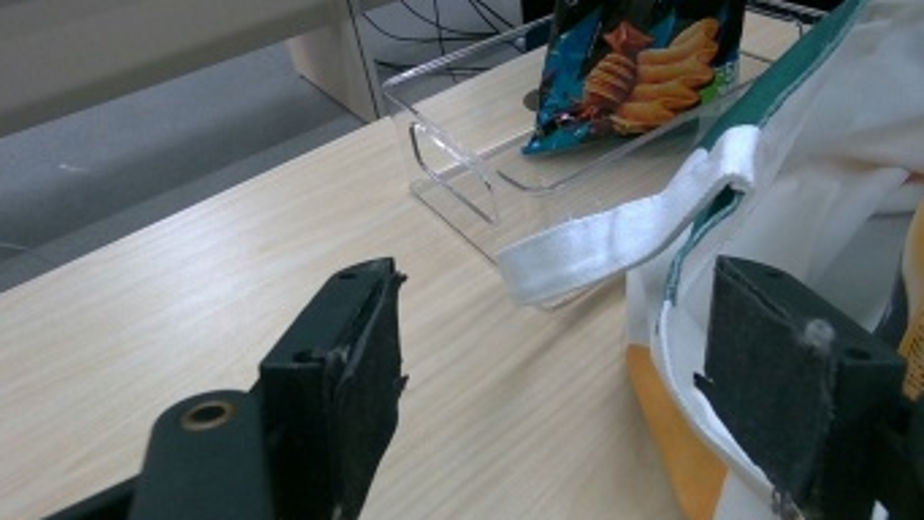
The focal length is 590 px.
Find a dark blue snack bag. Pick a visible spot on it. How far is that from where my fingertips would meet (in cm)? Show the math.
Where the fingertips would meet: pixel (559, 296), depth ~ 11.4 cm
Dark blue snack bag: pixel (643, 55), depth ~ 35.5 cm
Ahead = object depth - fingertip depth = 35.5 - 11.4 = 24.1 cm
Right of the fingertips ~ 7.2 cm
Down from the fingertips ~ -13.0 cm
Distance = sqrt(ahead**2 + right**2 + down**2) = sqrt(24.1**2 + 7.2**2 + (-13.0)**2) = 28.3 cm
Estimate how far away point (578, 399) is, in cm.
27.4
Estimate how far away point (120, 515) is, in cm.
6.2
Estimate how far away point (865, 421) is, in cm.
7.0
